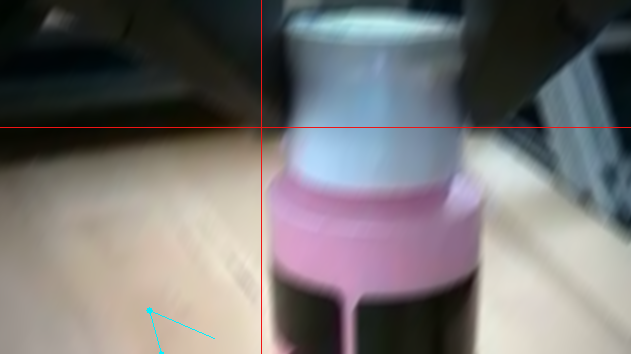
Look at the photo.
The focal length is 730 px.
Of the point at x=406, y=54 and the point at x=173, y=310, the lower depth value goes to the point at x=406, y=54.
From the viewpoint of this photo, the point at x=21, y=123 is 26.8cm away.
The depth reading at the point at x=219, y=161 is 28.7cm.
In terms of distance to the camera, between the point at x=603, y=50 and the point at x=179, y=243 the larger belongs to the point at x=603, y=50.
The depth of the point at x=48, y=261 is 23.1cm.
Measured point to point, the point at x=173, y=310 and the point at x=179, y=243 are 3.1cm apart.
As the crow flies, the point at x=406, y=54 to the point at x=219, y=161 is 19.8cm.
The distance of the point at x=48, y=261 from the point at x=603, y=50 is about 32.3cm.
